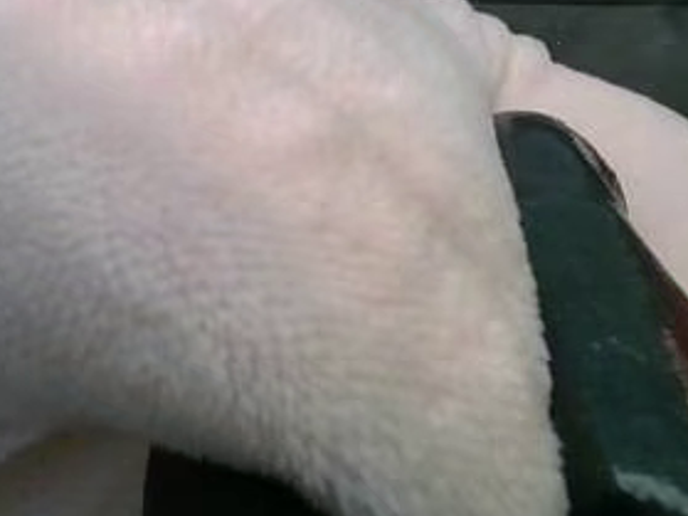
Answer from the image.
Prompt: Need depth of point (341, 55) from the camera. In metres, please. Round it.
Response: 0.06 m.

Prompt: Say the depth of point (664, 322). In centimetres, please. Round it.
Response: 6 cm.

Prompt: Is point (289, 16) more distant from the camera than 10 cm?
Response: No.

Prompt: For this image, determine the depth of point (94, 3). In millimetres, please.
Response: 58 mm.

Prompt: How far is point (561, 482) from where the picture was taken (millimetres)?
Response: 58 mm.

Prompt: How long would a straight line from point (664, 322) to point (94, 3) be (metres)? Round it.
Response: 0.04 m.

